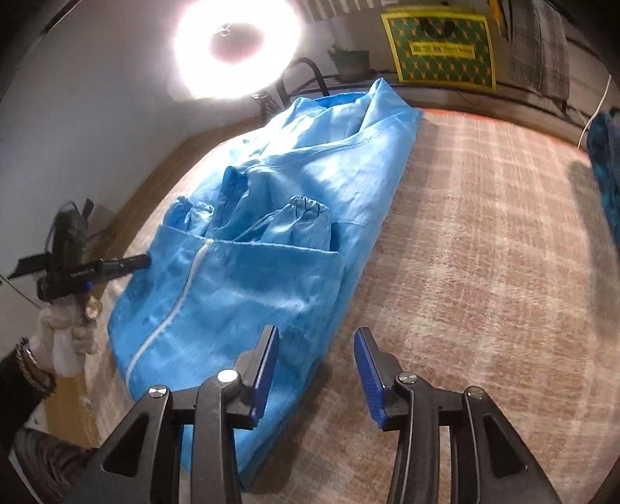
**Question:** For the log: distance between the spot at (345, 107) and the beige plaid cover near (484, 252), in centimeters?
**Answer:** 24.6

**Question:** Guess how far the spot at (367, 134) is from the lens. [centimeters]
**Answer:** 21.1

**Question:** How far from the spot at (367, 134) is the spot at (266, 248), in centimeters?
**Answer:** 16.2

